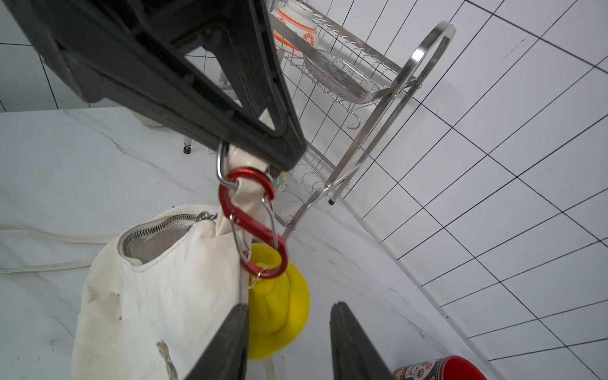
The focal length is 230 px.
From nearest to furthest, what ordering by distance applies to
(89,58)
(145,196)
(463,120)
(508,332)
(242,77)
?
(89,58) < (242,77) < (145,196) < (463,120) < (508,332)

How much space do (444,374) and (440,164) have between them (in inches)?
13.91

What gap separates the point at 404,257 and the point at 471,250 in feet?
0.49

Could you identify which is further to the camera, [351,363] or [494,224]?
[494,224]

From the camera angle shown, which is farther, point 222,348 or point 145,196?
point 145,196

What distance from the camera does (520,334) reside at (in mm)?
476

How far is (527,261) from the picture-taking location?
0.45 meters

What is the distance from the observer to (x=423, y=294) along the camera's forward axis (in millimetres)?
562

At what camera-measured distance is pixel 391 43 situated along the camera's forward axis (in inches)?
19.48

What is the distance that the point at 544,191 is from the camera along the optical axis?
1.345ft

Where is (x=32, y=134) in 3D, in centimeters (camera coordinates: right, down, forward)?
(-52.6, -9.9, 39.8)

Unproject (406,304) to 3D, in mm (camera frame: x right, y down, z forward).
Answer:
(226, 237, 519)

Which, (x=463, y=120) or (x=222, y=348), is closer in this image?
(x=222, y=348)

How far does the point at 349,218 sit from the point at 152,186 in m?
0.47

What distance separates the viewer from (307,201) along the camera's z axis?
0.39 meters

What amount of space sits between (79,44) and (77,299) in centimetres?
38.9

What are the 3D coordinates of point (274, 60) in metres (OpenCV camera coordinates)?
(-0.012, -0.048, 0.088)

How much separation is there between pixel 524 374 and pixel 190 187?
77.6cm

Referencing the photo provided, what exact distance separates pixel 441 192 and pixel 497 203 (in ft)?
0.30

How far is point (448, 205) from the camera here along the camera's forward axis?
512mm

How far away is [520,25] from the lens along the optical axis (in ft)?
1.23

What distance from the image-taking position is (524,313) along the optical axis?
46.3 centimetres

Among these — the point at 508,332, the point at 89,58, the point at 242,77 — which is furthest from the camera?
the point at 508,332
